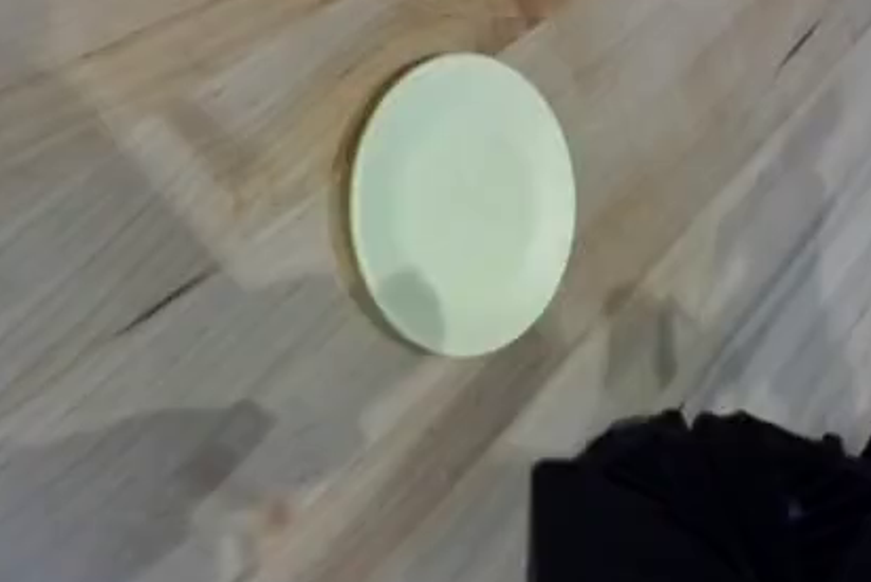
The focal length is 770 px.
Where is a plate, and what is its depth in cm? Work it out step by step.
Position in the image: (464, 172)
Endpoints: (461, 56), (461, 356)
Size in the image = 356 - 56 = 300 px
True size ≈ 11.5 cm
Depth = focal length × true size / size in the image = 770 × 11.5 / 300 = 29.5 cm
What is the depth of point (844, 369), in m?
0.60
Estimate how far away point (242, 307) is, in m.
0.25
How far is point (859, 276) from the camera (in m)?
0.59
